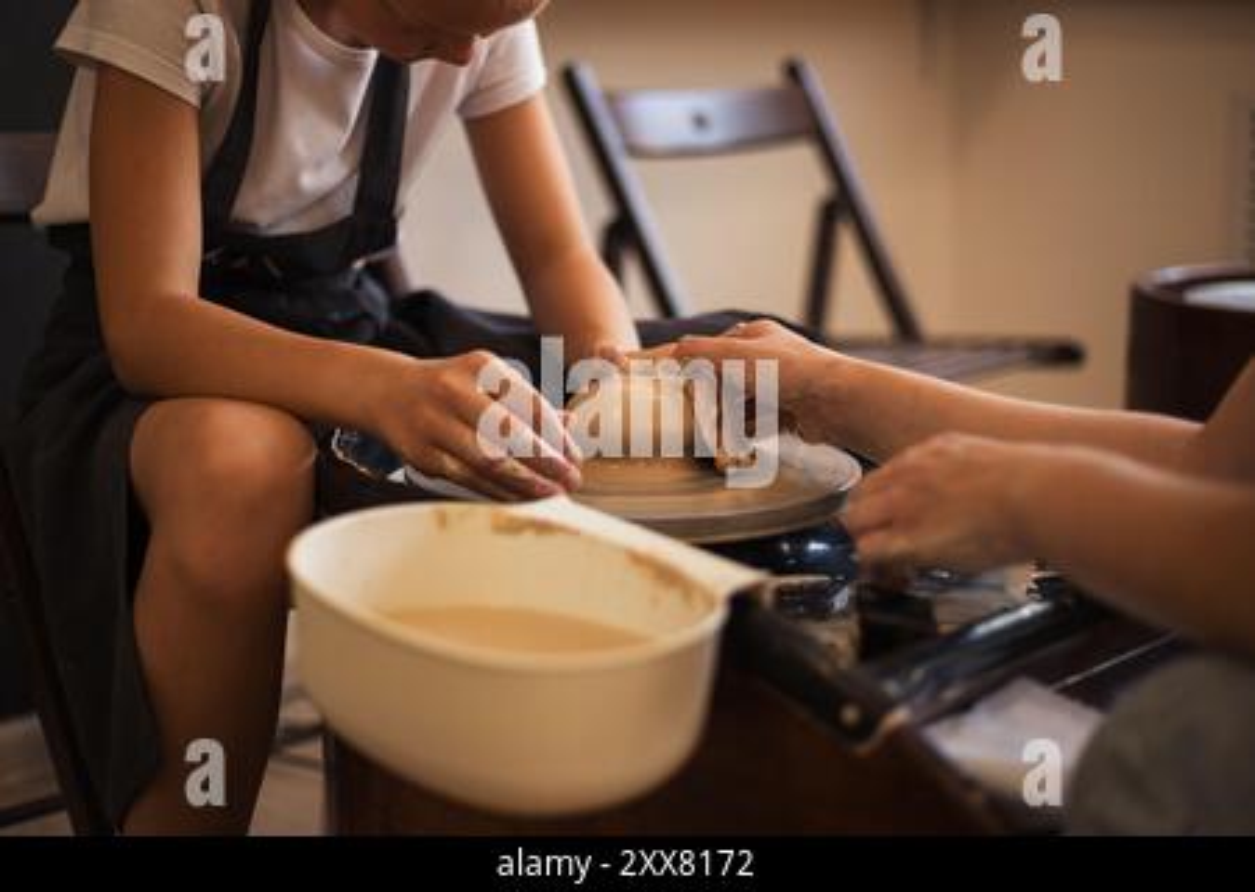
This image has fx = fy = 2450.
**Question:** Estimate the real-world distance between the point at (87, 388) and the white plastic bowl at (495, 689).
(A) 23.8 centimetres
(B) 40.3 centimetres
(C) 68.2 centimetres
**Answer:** C

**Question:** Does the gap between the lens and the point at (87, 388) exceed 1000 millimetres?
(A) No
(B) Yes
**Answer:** B

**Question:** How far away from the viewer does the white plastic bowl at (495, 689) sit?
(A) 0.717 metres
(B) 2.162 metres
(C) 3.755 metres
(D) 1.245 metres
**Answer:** D

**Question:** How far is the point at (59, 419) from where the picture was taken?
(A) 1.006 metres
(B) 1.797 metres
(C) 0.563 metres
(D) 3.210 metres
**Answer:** B

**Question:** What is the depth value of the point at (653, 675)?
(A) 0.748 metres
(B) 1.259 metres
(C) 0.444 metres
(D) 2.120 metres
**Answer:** B

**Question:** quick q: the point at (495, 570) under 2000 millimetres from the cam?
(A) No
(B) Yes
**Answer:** B

